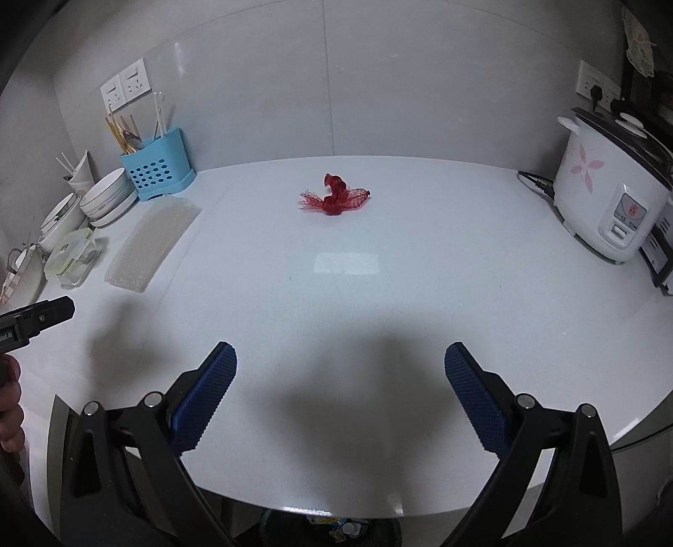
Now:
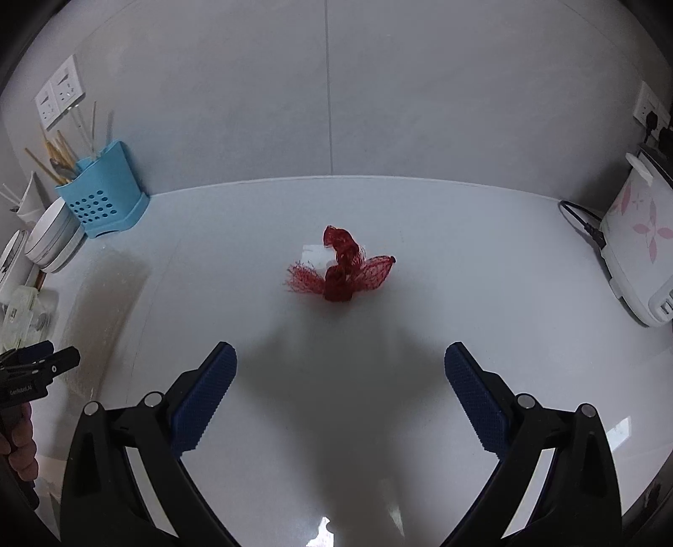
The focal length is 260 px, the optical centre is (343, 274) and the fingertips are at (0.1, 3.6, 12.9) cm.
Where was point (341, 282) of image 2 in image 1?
[334, 204]
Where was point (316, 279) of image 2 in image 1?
[317, 199]
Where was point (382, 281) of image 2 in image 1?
[361, 205]
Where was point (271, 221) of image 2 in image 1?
[289, 179]
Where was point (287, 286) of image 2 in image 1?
[298, 205]
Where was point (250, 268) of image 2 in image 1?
[274, 201]
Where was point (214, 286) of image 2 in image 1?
[249, 212]
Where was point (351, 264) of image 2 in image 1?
[340, 193]
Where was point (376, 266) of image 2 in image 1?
[357, 196]
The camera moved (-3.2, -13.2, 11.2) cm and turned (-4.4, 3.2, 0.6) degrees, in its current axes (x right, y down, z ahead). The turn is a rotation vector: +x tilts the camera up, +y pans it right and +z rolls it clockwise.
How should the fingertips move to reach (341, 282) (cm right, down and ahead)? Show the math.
In image 1: (334, 204)
Lens distortion: small
Corrected for the turn = (334, 204) rotated by (4.4, -3.2, -0.6) degrees = (318, 182)
Parallax in y = 182 - 282 = -100 px
Pixels from centre = 182 - 274 = -92 px
Depth = (focal length * move down - pixels from centre * move ahead) / parallax = (260 * (-13.2) - (-92) * 11.2) / (-100) = (-3432 - (-1030.4)) / (-100) = -2401.6 / (-100) = 24.0 cm
Right of the camera = (x - centre x) * depth / focal length = (341 - 343) * 24.0 / 260 = -0.2 cm
Down from the camera = (y - centre y) * depth / focal length = (282 - 274) * 24.0 / 260 = 0.7 cm
Offset = (right, down, depth) - fingertips = (-0.2, 0.7, 24.0) - (0.1, 3.6, 12.9) = (-0.3, -2.9, 11.1) cm
Would the fingertips close on that exact spot? no
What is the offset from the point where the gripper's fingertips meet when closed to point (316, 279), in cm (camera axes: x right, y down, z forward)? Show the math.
In image 1: (317, 199)
Lens distortion: small
Corrected for the turn = (317, 199) rotated by (4.4, -3.2, -0.6) degrees = (300, 177)
Parallax in y = 177 - 279 = -102 px
Pixels from centre = 177 - 274 = -97 px
Depth = (focal length * move down - pixels from centre * move ahead) / parallax = (260 * (-13.2) - (-97) * 11.2) / (-102) = (-3432 - (-1086.4)) / (-102) = -2345.6 / (-102) = 23.0 cm
Right of the camera = (x - centre x) * depth / focal length = (316 - 343) * 23.0 / 260 = -2.4 cm
Down from the camera = (y - centre y) * depth / focal length = (279 - 274) * 23.0 / 260 = 0.4 cm
Offset = (right, down, depth) - fingertips = (-2.4, 0.4, 23.0) - (0.1, 3.6, 12.9) = (-2.5, -3.2, 10.1) cm
Would the fingertips close on that exact spot? no
